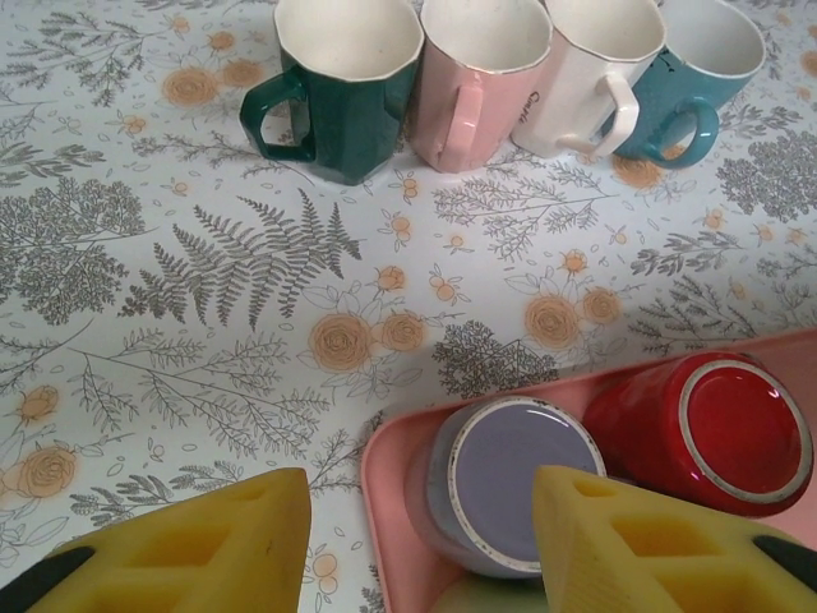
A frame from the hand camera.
1. On which side of the gripper's jaws does the teal handle located at (264, 96) appear in the photo, left or right?
A. left
B. right
A
2. Horizontally, relative to the teal handle located at (264, 96), is the white mug located at (603, 75) left or right in the picture?
A. left
B. right
B
3. Would 10 cm of travel straight ahead put the fingertips further forward than the teal handle located at (264, 96)?
A. No
B. Yes
A
4. If the gripper moves 40 cm forward, will its fingertips overshoot the white mug located at (603, 75)?
A. No
B. Yes
B
